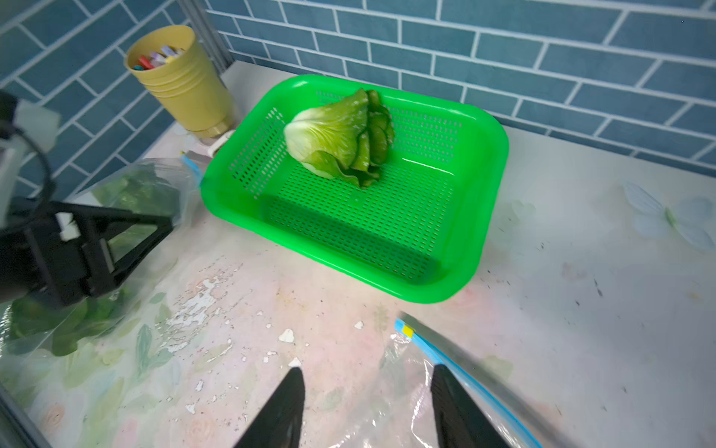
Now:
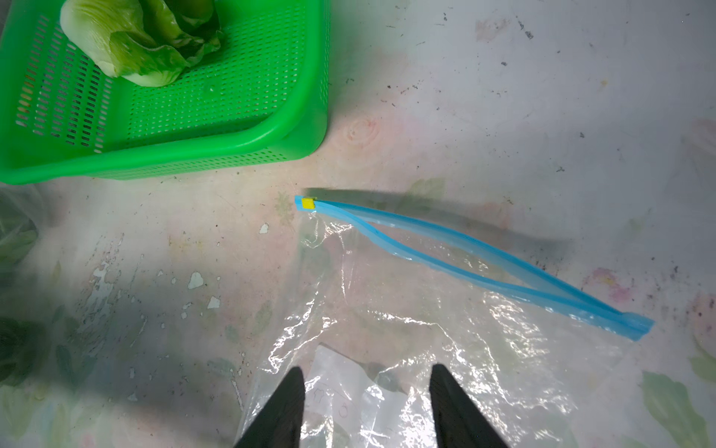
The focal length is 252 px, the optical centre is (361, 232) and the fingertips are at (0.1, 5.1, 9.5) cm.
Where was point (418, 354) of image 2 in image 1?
out of view
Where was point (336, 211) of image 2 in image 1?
[426, 347]
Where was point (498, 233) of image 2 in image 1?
[544, 434]
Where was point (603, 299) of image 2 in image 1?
out of view
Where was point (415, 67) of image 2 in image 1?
[512, 268]
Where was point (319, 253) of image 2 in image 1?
[397, 370]
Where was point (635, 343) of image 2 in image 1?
out of view
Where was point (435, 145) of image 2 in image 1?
[512, 335]
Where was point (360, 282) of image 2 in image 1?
[424, 414]
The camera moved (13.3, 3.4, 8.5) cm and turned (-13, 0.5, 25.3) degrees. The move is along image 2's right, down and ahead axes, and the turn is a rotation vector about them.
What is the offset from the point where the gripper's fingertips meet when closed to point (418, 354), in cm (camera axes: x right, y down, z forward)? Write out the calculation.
Match in image 1: out of view, so can't triangulate
Depth ≈ 21.5 cm
Right of the camera ≈ 4.9 cm
Down from the camera ≈ 9.7 cm
Offset = (right, down, depth) - fingertips = (4.9, 9.7, 21.5) - (0.1, 5.1, 9.5) = (4.8, 4.6, 12.0) cm
Between the fingers? no
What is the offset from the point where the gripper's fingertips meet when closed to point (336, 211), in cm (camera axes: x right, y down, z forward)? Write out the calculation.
Match in image 1: (426, 347)
Lens distortion: small
Corrected for the turn = (426, 347) rotated by (13, -0.5, -25.3) degrees = (448, 250)
Disparity in x = 448 - 336 = 112 px
Pixels from centre = 448 - 361 = 87 px
Depth = (focal length × move right - pixels from centre × move ahead) / disparity = (252 × 13.3 - 87 × 8.5) / 112 = (3351.6 - 739.5) / 112 = 2612.1 / 112 = 23.3 cm
Right of the camera = (x - centre x) × depth / focal length = (336 - 361) × 23.3 / 252 = -2.3 cm
Down from the camera = (y - centre y) × depth / focal length = (211 - 232) × 23.3 / 252 = -1.9 cm
Offset = (right, down, depth) - fingertips = (-2.3, -1.9, 23.3) - (0.1, 5.1, 9.5) = (-2.4, -7.0, 13.8) cm
Between the fingers? no
